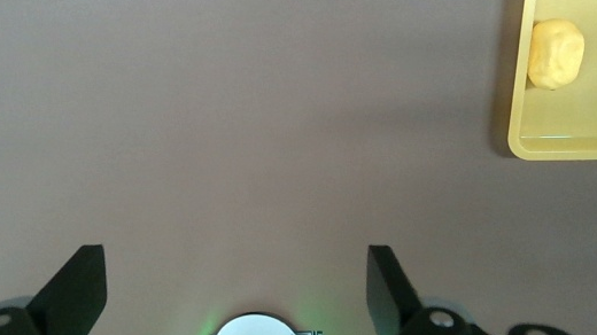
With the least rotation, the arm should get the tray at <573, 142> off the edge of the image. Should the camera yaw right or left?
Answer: Left
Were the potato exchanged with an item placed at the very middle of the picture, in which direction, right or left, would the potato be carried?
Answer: Left
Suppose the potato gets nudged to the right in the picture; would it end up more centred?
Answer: No
